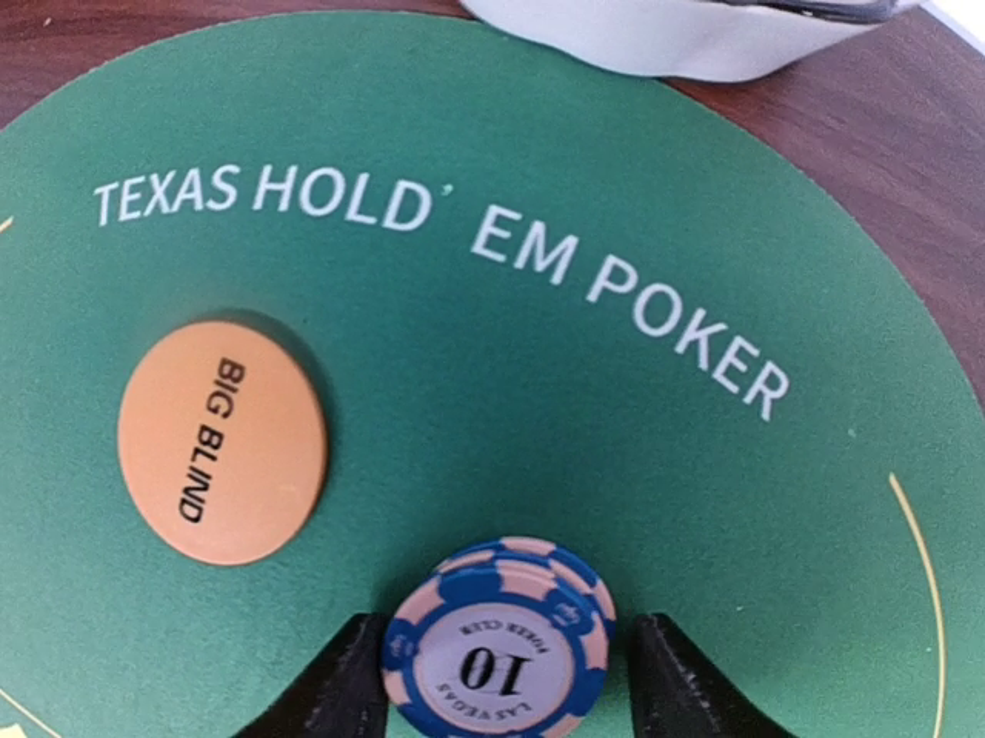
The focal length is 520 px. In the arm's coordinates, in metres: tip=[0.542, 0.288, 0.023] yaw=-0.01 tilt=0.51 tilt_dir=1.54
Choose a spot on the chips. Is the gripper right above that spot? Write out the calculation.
Chips: at (500, 648)
Where the gripper would land: (508, 644)
Error right in the picture ≈ -0.001 m
Error up in the picture ≈ 0.005 m
Picture right, in the arm's axes = (cos(yaw), sin(yaw)) = (cos(-0.01), sin(-0.01)) = (1.000, -0.010)
Picture up, in the arm's axes = (-sin(yaw), cos(yaw)) = (0.010, 1.000)
Move = error right × picture right + error up × picture up = -0.001 × (1.000, -0.010) + 0.005 × (0.010, 1.000) = (-0.001, 0.005) m
Target = tip + move = (0.542, 0.288) + (-0.001, 0.005) = (0.541, 0.293) m
Distance to move = √((-0.001)² + 0.005²) = 0.005 m
Lined up (within 0.02 m)? 0.005 < 0.02, so yes
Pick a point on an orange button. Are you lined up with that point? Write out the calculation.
Orange button: at (223, 440)
Where the gripper would land: (508, 644)
Error right in the picture ≈ -0.054 m
Error up in the picture ≈ 0.040 m
Picture right, in the arm's axes = (cos(yaw), sin(yaw)) = (cos(-0.01), sin(-0.01)) = (1.000, -0.010)
Picture up, in the arm's axes = (-sin(yaw), cos(yaw)) = (0.010, 1.000)
Move = error right × picture right + error up × picture up = -0.054 × (1.000, -0.010) + 0.040 × (0.010, 1.000) = (-0.054, 0.041) m
Target = tip + move = (0.542, 0.288) + (-0.054, 0.041) = (0.488, 0.329) m
Distance to move = √((-0.054)² + 0.041²) = 0.068 m
Lined up (within 0.02 m)? 0.068 ≥ 0.02, so no
